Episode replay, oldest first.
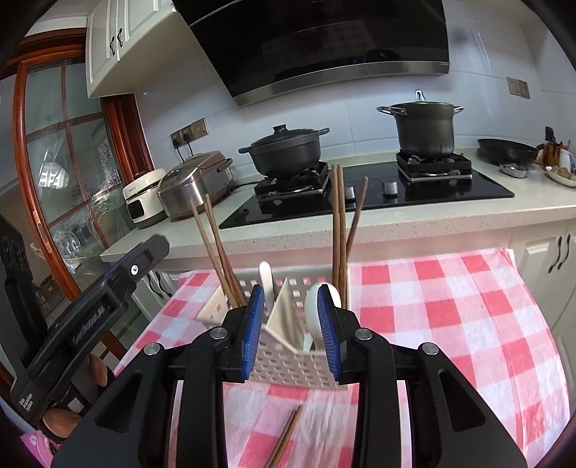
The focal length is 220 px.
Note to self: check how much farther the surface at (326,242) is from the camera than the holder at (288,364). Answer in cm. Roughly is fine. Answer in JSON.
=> {"answer_cm": 22}
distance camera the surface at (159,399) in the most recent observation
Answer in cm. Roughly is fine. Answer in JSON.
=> {"answer_cm": 5}
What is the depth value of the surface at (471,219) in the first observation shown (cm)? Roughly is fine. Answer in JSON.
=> {"answer_cm": 33}
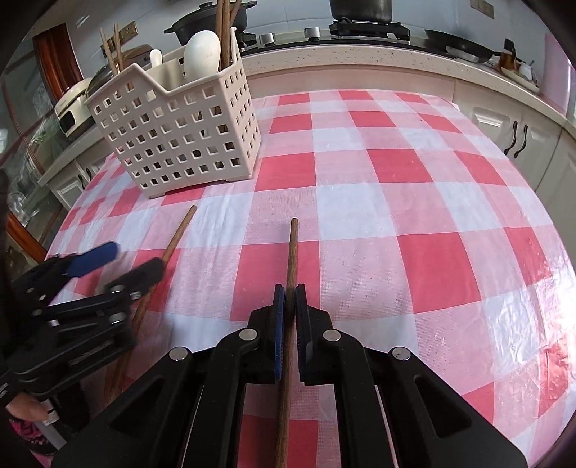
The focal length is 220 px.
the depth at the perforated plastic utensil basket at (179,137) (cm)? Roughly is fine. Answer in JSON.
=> {"answer_cm": 17}
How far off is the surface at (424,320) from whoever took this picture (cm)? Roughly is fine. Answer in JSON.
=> {"answer_cm": 11}
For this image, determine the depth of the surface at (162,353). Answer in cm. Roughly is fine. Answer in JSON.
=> {"answer_cm": 12}
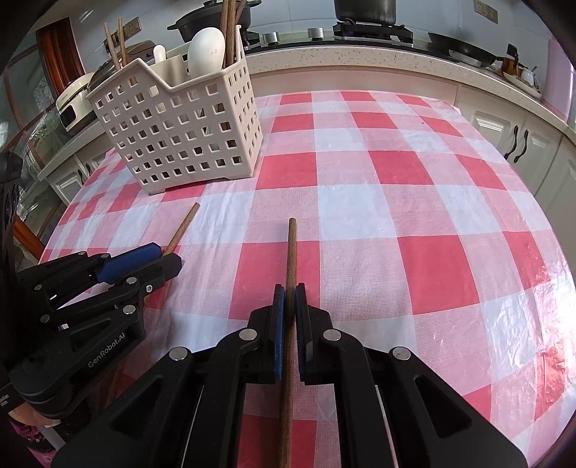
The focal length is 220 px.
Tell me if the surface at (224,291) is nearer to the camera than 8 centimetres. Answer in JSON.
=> {"answer": false}
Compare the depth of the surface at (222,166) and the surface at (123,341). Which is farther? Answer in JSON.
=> {"answer": "surface at (222,166)"}
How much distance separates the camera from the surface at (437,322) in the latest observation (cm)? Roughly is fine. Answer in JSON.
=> {"answer_cm": 11}
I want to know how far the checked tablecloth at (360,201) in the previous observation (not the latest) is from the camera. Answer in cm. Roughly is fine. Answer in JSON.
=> {"answer_cm": 17}
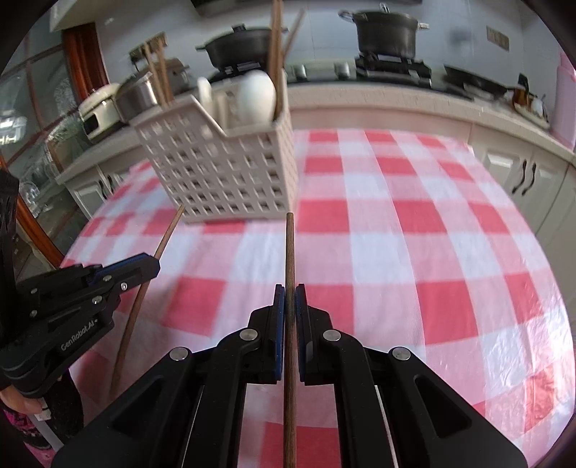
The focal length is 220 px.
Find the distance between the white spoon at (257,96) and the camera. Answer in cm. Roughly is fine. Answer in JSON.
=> {"answer_cm": 17}
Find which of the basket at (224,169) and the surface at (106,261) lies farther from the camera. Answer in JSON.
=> {"answer": "surface at (106,261)"}
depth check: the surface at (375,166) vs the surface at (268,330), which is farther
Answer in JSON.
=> {"answer": "surface at (375,166)"}
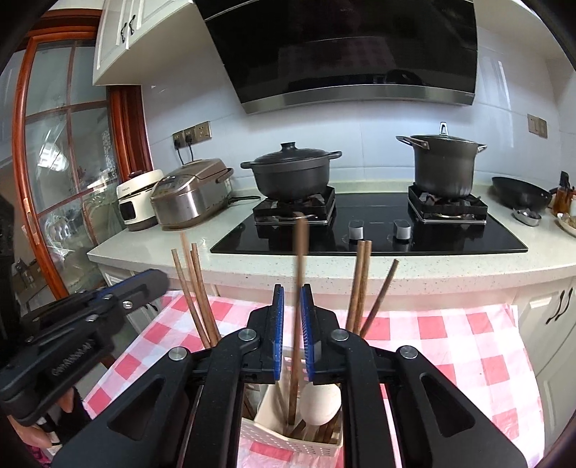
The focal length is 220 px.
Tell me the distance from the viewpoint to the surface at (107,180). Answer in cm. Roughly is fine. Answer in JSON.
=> {"answer_cm": 100}
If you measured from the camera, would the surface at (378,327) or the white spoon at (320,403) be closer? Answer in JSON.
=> {"answer": "white spoon at (320,403)"}
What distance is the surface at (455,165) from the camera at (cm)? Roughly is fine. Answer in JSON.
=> {"answer_cm": 42}
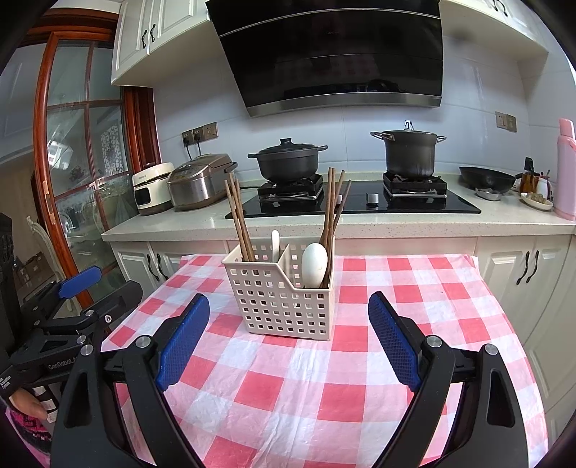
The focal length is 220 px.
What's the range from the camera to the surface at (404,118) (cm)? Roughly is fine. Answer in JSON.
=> {"answer_cm": 85}
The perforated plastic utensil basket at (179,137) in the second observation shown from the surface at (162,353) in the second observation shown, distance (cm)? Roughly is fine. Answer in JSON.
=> {"answer_cm": 18}
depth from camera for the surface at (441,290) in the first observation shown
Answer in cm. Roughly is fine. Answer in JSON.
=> {"answer_cm": 32}
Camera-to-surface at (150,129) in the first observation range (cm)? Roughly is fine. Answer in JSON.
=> {"answer_cm": 105}
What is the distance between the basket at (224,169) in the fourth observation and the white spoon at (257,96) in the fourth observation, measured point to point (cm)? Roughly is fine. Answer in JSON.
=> {"answer_cm": 8}
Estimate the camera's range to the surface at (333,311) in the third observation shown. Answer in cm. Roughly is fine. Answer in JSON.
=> {"answer_cm": 12}
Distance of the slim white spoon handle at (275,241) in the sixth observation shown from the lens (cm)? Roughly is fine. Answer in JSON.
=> {"answer_cm": 35}
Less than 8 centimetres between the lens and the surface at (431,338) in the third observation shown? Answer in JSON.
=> {"answer": false}
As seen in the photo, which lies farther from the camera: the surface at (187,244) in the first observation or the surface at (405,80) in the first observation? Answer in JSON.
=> {"answer": "surface at (405,80) in the first observation"}
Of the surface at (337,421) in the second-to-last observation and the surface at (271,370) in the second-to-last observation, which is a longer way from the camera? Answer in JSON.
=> {"answer": "surface at (337,421) in the second-to-last observation"}
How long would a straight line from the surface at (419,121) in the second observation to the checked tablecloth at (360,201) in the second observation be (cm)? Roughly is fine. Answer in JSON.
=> {"answer_cm": 20}
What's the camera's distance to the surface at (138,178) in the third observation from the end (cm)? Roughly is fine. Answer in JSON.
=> {"answer_cm": 43}
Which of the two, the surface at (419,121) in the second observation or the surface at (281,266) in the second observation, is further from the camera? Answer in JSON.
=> {"answer": "surface at (419,121) in the second observation"}
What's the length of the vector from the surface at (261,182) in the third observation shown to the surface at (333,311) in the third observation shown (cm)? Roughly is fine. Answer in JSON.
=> {"answer_cm": 13}
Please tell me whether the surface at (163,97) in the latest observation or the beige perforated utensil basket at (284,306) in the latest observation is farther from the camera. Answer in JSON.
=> {"answer": "surface at (163,97) in the latest observation"}
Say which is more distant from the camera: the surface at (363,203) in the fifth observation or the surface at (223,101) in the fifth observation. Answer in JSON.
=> {"answer": "surface at (223,101) in the fifth observation"}
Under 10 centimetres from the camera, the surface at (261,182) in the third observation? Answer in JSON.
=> {"answer": false}
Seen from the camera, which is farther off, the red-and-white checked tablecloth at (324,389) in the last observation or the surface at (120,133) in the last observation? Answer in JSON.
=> {"answer": "surface at (120,133) in the last observation"}
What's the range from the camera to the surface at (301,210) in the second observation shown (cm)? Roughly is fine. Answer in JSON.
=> {"answer_cm": 18}
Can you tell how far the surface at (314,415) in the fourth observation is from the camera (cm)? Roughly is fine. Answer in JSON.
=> {"answer_cm": 11}
